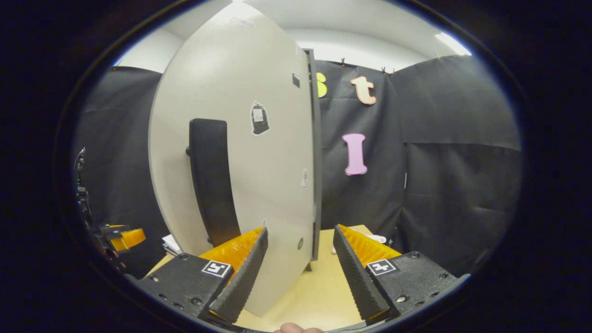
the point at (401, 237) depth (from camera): 72.0 centimeters
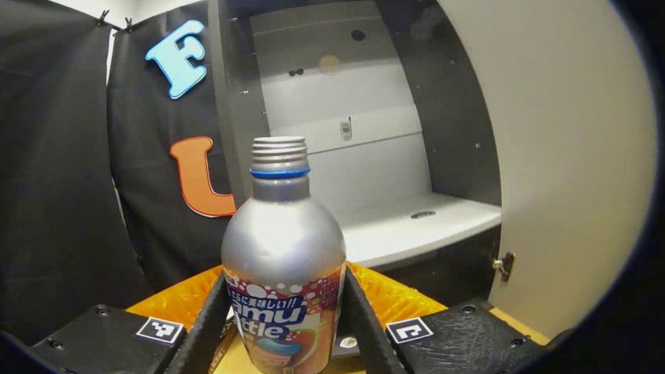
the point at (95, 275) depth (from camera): 48.1 centimeters
